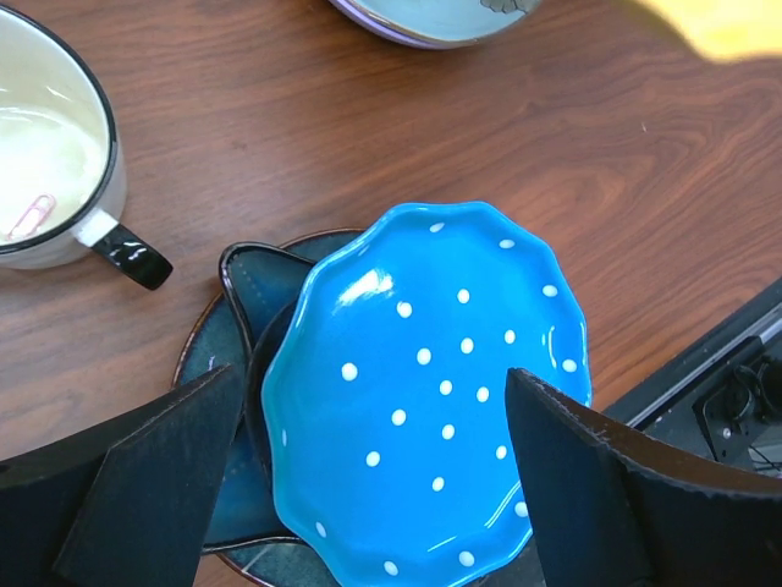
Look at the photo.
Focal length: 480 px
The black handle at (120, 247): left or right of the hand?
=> left
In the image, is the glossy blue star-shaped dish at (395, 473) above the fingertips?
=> no
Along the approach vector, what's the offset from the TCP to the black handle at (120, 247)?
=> approx. 5.8 centimetres
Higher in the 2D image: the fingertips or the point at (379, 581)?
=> the fingertips
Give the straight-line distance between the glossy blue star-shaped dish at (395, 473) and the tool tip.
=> approx. 10.8 centimetres
